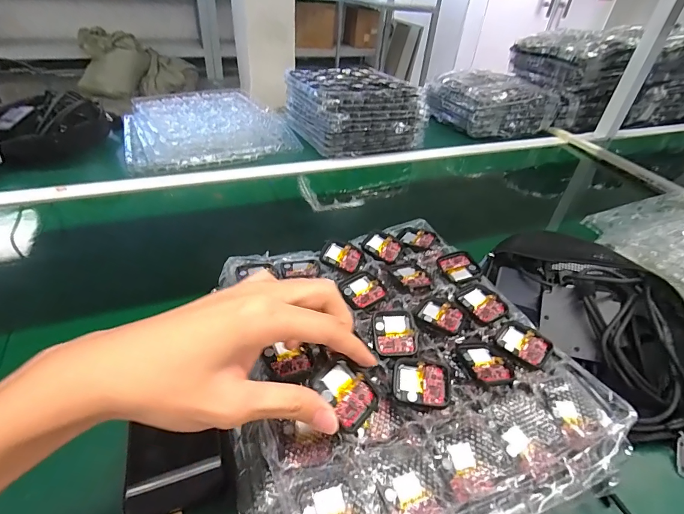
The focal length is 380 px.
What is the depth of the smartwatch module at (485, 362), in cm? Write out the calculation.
Edge pixels: (458, 346), (508, 383)
Physical size ≈ 5.1 cm
Size in the image = √((508 − 458)² + (383 − 346)²) = 62 px
Depth = focal length × physical size ÷ size in the image = 380 × 5.1 ÷ 62 = 31.3 cm
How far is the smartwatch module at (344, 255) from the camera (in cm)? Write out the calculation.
Edge pixels: (323, 247), (362, 263)
Physical size ≈ 4.5 cm
Size in the image = √((362 − 323)² + (263 − 247)²) = 42 px
Depth = focal length × physical size ÷ size in the image = 380 × 4.5 ÷ 42 = 40.7 cm
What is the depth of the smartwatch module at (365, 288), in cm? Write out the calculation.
Edge pixels: (345, 300), (381, 282)
Physical size ≈ 3.9 cm
Size in the image = √((381 − 345)² + (300 − 282)²) = 40 px
Depth = focal length × physical size ÷ size in the image = 380 × 3.9 ÷ 40 = 37.0 cm
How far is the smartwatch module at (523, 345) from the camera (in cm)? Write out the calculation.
Edge pixels: (499, 329), (547, 358)
Physical size ≈ 4.8 cm
Size in the image = √((547 − 499)² + (358 − 329)²) = 56 px
Depth = focal length × physical size ÷ size in the image = 380 × 4.8 ÷ 56 = 32.6 cm
